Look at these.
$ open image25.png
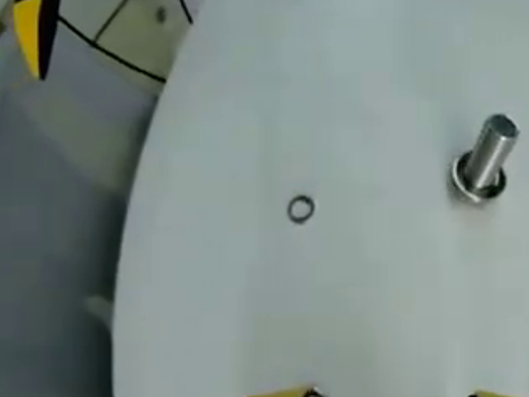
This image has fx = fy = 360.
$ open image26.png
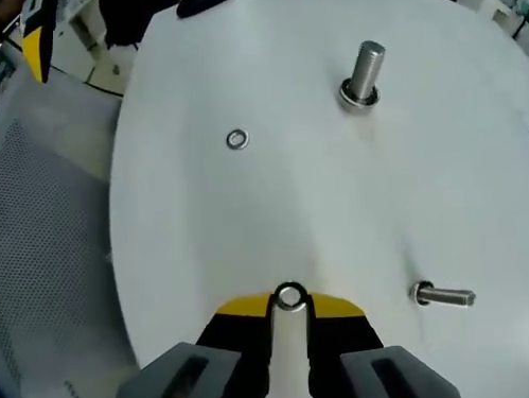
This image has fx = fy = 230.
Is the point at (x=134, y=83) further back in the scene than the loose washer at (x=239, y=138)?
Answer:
Yes
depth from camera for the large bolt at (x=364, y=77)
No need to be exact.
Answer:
5 inches
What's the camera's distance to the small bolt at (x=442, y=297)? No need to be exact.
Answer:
4 inches
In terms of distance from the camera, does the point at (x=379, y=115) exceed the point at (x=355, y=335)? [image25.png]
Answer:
Yes
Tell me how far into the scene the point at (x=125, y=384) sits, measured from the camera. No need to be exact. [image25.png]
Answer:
8 inches
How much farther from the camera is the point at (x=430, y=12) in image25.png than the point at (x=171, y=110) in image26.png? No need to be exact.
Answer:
3 inches
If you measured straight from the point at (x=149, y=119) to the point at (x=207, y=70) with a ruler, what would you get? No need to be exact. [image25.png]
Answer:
3 inches
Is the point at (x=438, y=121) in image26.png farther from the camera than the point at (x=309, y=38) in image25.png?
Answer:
No
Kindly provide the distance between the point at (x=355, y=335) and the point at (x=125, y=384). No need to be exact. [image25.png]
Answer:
6 inches
